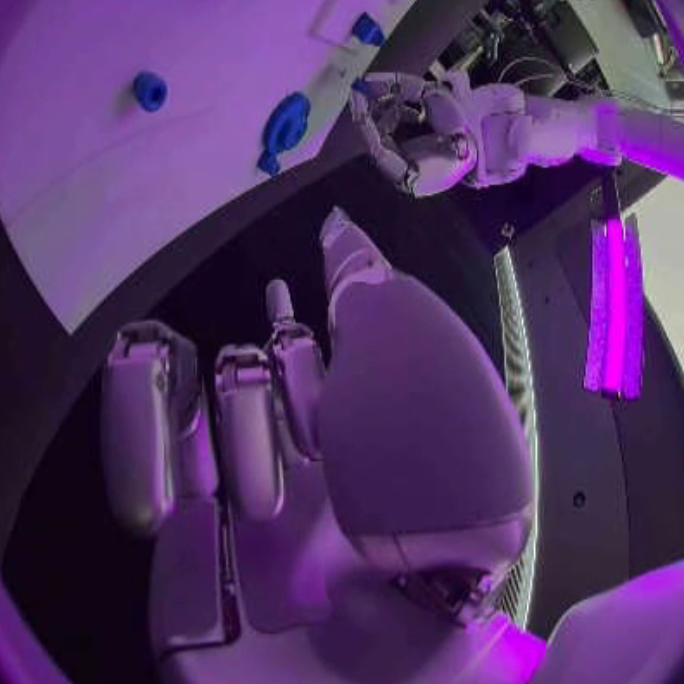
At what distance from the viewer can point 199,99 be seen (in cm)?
9.6

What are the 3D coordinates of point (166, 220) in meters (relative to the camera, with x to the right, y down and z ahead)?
(-0.150, -0.080, 0.153)

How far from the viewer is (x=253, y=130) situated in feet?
0.557

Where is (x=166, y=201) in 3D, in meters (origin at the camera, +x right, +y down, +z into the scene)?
(-0.139, -0.086, 0.138)

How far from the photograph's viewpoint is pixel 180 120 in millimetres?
96

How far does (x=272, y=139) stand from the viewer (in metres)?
0.191

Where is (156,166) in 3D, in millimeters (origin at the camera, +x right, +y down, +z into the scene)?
(-122, -89, 105)

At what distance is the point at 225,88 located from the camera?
107mm

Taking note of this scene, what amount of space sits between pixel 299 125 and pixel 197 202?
12.3cm

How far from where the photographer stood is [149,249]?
6.07 inches

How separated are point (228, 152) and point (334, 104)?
18.6cm

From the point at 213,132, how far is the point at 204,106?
0.028 m

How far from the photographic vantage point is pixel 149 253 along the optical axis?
6.16 inches

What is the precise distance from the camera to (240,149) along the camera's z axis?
6.95 inches

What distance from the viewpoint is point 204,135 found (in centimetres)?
12.6
